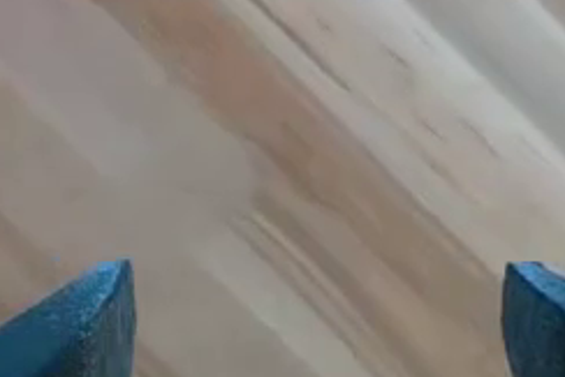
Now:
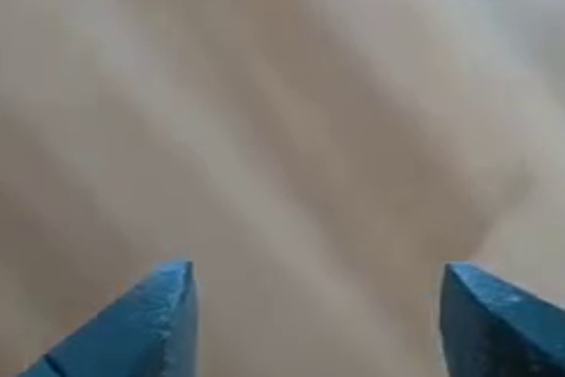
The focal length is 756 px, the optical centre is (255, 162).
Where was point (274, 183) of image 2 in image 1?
out of view
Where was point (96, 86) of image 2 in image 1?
[231, 325]
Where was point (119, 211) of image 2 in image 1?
out of view
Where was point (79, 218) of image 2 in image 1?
out of view
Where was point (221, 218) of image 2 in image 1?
out of view
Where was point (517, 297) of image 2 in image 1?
on the gripper
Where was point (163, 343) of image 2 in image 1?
on the gripper
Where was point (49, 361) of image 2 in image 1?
on the gripper
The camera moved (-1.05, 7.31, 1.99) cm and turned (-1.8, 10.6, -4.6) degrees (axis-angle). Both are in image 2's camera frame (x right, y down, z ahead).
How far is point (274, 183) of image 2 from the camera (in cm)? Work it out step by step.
Same point in image 1: out of view, so can't triangulate
Estimated depth ≈ 27.1 cm
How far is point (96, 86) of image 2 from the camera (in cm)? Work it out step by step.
Same point in image 1: (231, 325)
Lens distortion: small
Without the rotation = (231, 325) rotated by (1.8, -10.6, 4.6) degrees = (77, 296)
Disparity in y = 296 - 86 = 210 px
Pixels from centre = 296 - 162 = 134 px
Depth = (focal length × move down - pixels from centre × move ahead) / disparity = (756 × 7.31 - 134 × 1.99) / 210 = (5526.36 - 266.66) / 210 = 5259.7 / 210 = 25.0 cm
